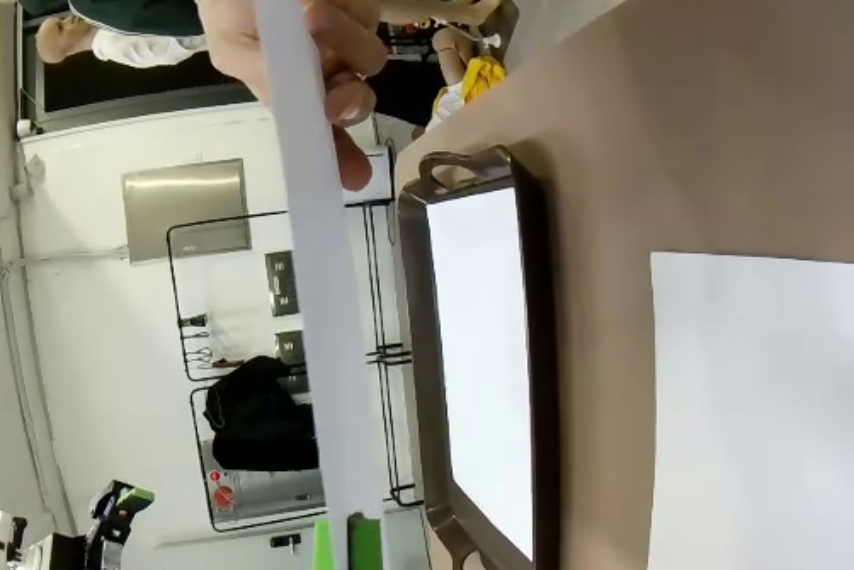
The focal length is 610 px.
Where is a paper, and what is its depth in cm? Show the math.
Location: (475, 228)
Edges: (471, 196), (499, 530)
Apparent size = √((499 - 471)² + (530 - 196)²) = 335 px
True size ≈ 29.8 cm
Distance = focal length × true size / apparent size = 610 × 29.8 / 335 = 54.3 cm
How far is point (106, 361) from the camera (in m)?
4.049
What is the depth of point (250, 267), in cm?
407.6
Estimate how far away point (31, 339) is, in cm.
386.6
